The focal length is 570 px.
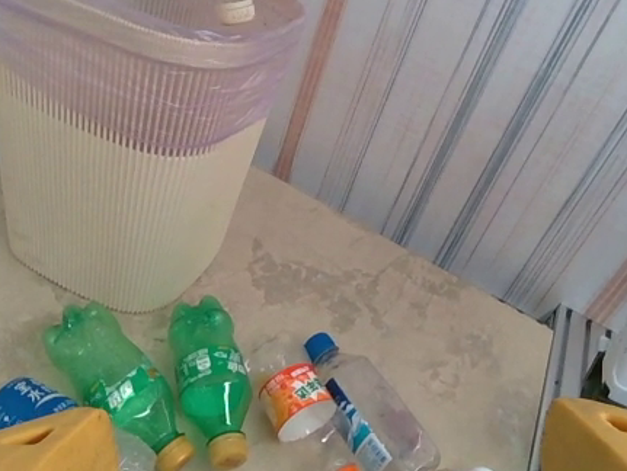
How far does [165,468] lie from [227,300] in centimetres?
22.1

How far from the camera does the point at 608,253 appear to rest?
0.764 meters

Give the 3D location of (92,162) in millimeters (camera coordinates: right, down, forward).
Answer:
(-181, -60, 464)

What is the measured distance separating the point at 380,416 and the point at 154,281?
0.819 feet

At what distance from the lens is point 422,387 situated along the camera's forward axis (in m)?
0.619

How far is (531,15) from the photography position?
26.94 inches

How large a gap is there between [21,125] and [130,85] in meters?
0.131

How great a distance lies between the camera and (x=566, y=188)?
753mm

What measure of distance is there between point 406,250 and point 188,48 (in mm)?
503

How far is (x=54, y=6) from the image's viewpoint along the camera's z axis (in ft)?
1.285

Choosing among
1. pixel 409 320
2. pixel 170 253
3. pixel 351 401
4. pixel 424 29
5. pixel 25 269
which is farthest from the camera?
pixel 424 29

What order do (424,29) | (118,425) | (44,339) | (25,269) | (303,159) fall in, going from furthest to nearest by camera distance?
(303,159) → (424,29) → (25,269) → (44,339) → (118,425)

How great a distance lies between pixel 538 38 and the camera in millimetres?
692

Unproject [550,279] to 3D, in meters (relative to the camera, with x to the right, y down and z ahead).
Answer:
(0.344, 0.064, 0.818)

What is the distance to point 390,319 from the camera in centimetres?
69.0

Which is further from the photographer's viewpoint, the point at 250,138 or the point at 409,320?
the point at 409,320

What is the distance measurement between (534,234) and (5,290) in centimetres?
66.3

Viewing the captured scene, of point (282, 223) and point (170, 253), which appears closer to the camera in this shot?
point (170, 253)

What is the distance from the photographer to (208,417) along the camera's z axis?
1.538 ft

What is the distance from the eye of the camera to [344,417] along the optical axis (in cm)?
51.1

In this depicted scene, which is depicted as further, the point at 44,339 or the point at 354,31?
the point at 354,31

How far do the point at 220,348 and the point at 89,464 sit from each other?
1.380ft

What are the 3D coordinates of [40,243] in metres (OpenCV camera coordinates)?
(-0.266, 0.008, 0.551)
